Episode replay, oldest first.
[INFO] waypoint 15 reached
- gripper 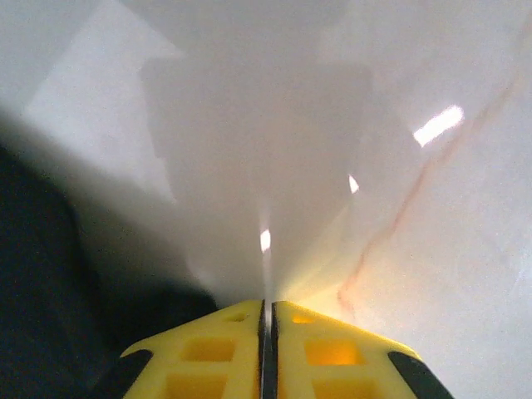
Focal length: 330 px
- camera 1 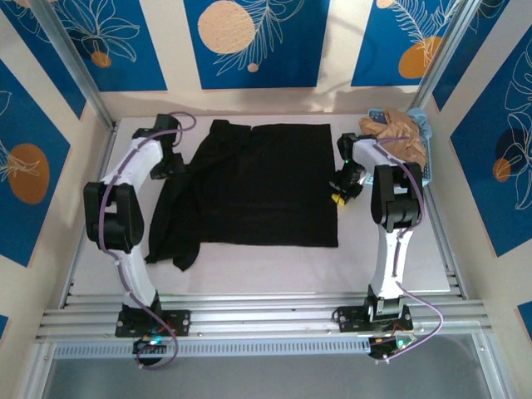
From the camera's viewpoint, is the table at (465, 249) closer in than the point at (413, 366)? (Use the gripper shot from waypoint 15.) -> no
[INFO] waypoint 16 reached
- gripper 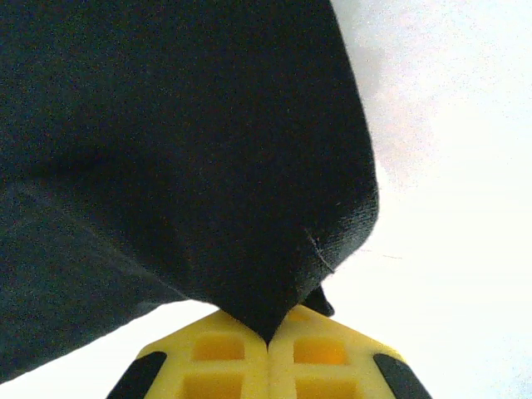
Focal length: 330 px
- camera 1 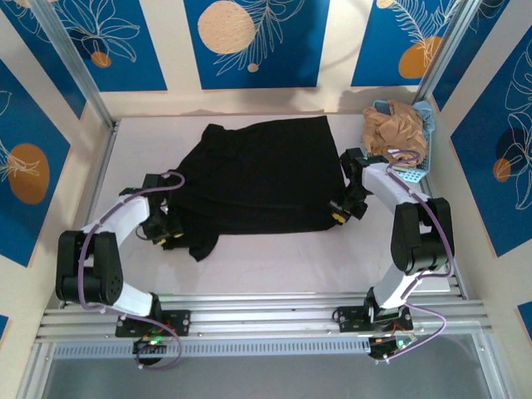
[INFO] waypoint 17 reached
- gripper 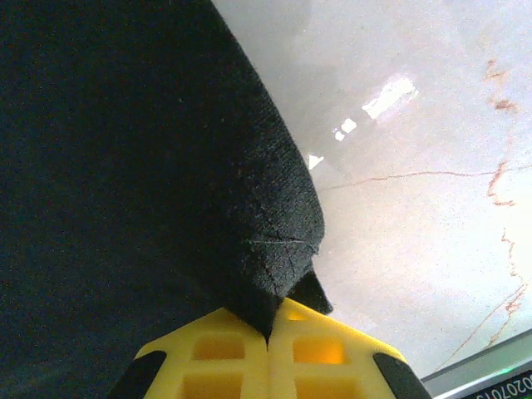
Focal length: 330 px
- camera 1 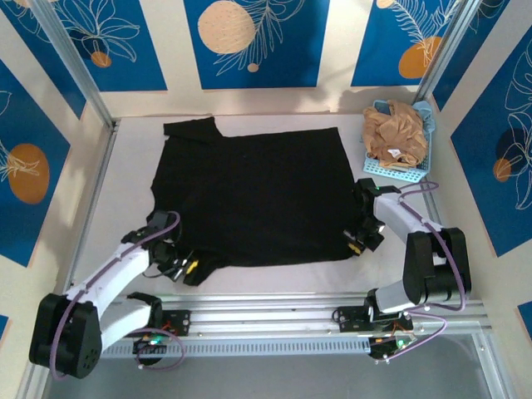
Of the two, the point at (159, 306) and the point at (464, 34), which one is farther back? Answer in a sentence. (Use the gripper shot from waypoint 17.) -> Of the point at (159, 306) and the point at (464, 34), the one farther from the camera is the point at (159, 306).
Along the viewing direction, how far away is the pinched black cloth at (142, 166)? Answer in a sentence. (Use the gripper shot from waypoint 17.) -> The pinched black cloth at (142, 166) has a depth from the camera of 10.1 centimetres.
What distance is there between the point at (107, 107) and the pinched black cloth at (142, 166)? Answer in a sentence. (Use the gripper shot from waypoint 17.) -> Measured point to point, the point at (107, 107) and the pinched black cloth at (142, 166) are 1.9 centimetres apart.
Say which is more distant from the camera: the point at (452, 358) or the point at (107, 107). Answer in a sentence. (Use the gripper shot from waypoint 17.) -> Between the point at (452, 358) and the point at (107, 107), the one lying at greater depth is the point at (452, 358).
